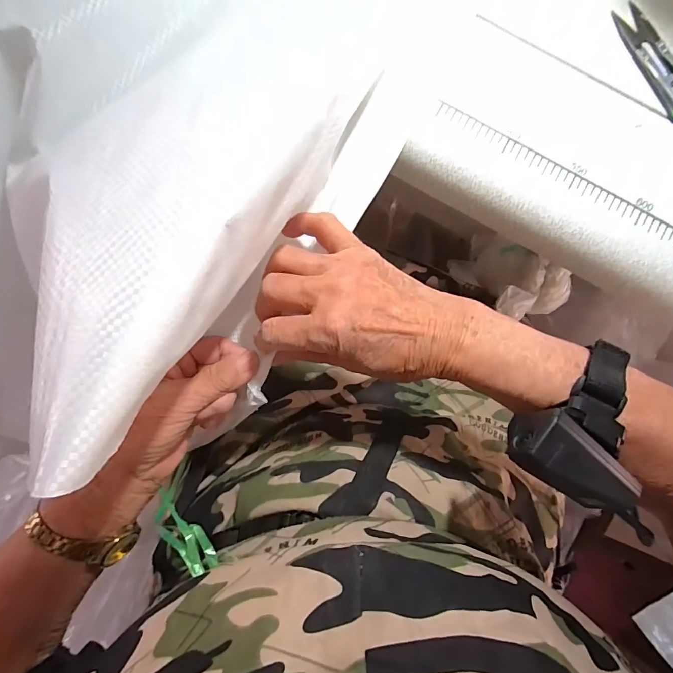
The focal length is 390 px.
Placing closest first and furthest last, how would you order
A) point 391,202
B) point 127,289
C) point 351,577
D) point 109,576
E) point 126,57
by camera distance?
point 127,289 < point 351,577 < point 126,57 < point 109,576 < point 391,202

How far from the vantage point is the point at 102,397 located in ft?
0.376

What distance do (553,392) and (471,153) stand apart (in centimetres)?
16.7

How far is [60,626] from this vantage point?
0.769 ft

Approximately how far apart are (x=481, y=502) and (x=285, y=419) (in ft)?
0.610

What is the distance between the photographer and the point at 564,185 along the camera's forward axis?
0.259 meters

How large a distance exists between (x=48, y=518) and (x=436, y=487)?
25.0cm

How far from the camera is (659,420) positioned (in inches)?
8.10

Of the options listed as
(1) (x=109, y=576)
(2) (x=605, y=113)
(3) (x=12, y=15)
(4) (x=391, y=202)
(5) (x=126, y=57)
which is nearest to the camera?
(5) (x=126, y=57)

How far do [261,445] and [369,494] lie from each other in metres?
0.120

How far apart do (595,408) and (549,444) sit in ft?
0.136

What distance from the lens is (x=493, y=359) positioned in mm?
225

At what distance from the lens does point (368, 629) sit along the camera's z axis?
0.161m

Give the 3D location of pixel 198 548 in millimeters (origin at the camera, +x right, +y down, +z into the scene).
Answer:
(-85, 131, 236)

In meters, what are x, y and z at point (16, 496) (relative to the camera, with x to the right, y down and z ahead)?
(-0.220, 0.111, 0.273)

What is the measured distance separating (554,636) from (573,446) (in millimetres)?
89

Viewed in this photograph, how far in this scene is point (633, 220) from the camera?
0.254m

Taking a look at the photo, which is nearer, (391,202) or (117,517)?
(117,517)

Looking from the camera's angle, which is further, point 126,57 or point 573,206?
point 573,206

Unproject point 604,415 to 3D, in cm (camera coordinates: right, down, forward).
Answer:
(14.8, 4.4, 20.5)

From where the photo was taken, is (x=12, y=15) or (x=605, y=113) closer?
(x=12, y=15)

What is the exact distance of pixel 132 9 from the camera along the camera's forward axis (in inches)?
8.19

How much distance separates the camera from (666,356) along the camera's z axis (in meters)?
0.673
